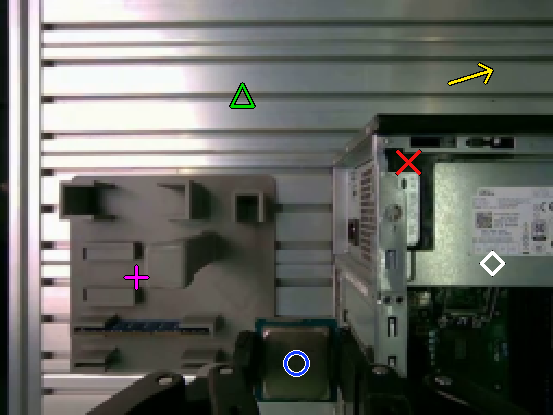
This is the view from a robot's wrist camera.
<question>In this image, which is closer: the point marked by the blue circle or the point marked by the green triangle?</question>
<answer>point marked by the blue circle</answer>
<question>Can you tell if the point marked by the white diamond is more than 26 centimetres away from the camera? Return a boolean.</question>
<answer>False</answer>
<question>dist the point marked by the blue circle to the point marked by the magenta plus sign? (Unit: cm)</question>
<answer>26.6</answer>
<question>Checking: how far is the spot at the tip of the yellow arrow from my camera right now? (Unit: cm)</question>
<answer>36.6</answer>
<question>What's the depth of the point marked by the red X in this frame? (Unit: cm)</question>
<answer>19.6</answer>
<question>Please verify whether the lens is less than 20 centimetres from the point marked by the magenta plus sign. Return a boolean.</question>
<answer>False</answer>
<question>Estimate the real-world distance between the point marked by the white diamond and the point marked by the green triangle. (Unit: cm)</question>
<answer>28.2</answer>
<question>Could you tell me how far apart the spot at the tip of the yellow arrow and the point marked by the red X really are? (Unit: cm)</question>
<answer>26.2</answer>
